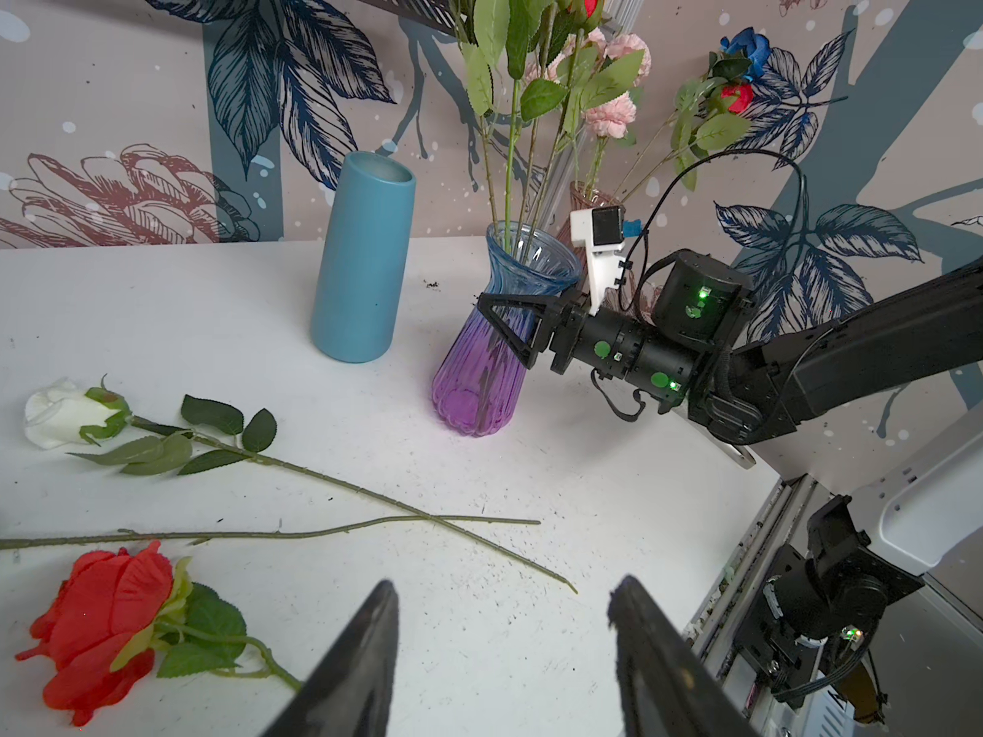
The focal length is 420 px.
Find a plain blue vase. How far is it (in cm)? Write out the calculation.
Position in the image: (366, 247)
Opposite edges: (323, 250), (404, 265)
Size in pixels = sqrt((404 - 323)^2 + (265 - 250)^2) = 82 px
Real size ≈ 8.5 cm
Distance = focal length * real size / size in pixels = 420 * 8.5 / 82 = 43.5 cm
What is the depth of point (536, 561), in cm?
41.9
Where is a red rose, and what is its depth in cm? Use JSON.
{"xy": [116, 589], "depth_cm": 25.0}
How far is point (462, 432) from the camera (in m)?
0.502
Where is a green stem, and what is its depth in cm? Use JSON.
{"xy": [140, 423], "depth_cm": 36.6}
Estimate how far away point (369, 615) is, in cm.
8.0
